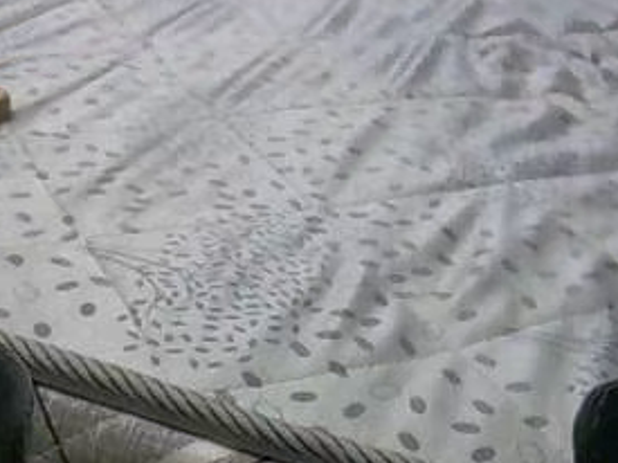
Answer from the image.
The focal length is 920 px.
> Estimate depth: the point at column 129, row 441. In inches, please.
10.5
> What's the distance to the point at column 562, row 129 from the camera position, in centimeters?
51.2
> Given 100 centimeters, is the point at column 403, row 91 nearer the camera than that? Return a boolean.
True
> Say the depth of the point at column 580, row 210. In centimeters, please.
42.5
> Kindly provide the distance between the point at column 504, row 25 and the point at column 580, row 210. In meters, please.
0.275
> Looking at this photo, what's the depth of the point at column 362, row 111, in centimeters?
49.8
